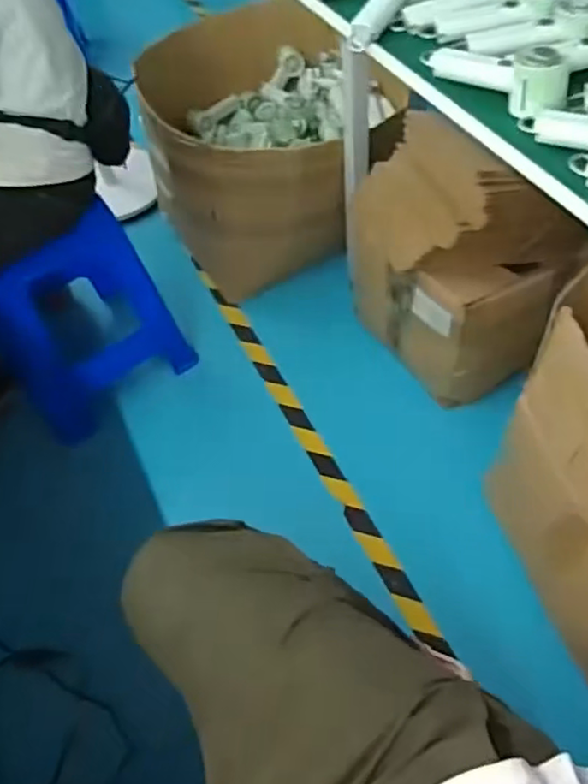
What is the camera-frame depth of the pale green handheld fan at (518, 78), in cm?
75.9
